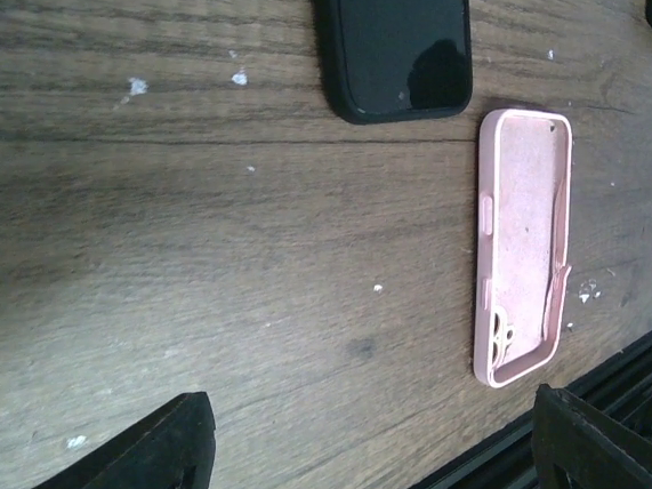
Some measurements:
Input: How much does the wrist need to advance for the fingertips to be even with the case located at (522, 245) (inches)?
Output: 6.6
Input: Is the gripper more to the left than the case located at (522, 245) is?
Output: yes
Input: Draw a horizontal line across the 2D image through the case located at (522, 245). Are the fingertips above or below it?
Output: below
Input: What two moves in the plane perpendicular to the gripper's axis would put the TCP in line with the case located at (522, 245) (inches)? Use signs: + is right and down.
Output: [3.5, 1.3]
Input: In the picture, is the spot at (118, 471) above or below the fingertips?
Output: below
